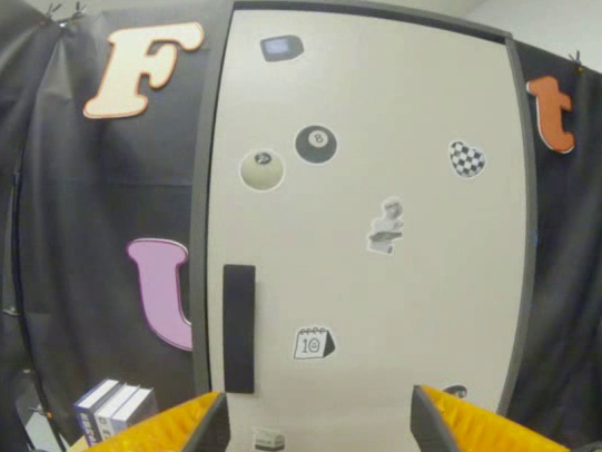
Checking: how far is the spot at [450, 414] from my camera right now?

11.0 centimeters.

Which is farther from the spot the photo was taken from, the spot at [415, 146] or the spot at [579, 414]?

The spot at [579, 414] is further.

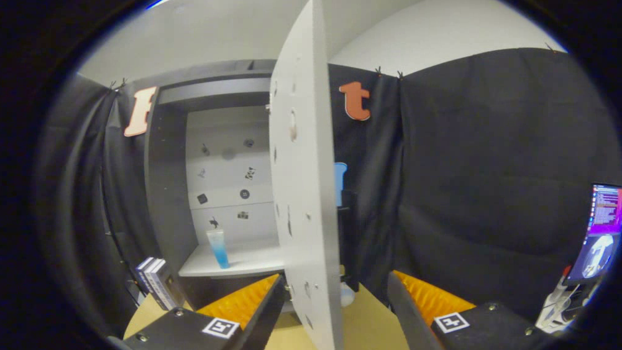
Checking: how far is the spot at [363, 208] from my camera right now?

104.7 centimeters.

Which is farther from the spot the photo was taken from, the spot at [213, 261] or the spot at [391, 215]?

The spot at [391, 215] is further.

